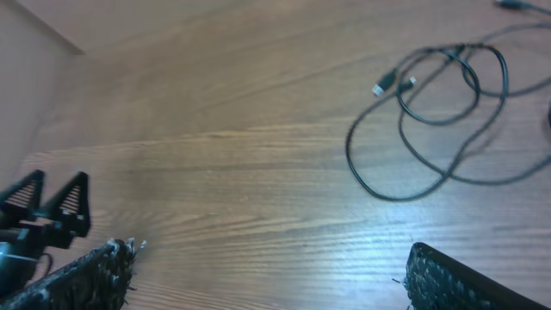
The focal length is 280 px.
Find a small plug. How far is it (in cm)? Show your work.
Location: (385, 83)
Opposite edges: (374, 94), (396, 72)
Size in the image = √((396 − 374)² + (94 − 72)²) = 31 px
Actual size ≈ 4.9 cm
Distance = focal length × actual size ÷ size in the image = 280 × 4.9 ÷ 31 = 44.3 cm
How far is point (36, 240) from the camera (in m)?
0.361
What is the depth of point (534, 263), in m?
0.291
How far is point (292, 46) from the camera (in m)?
0.567
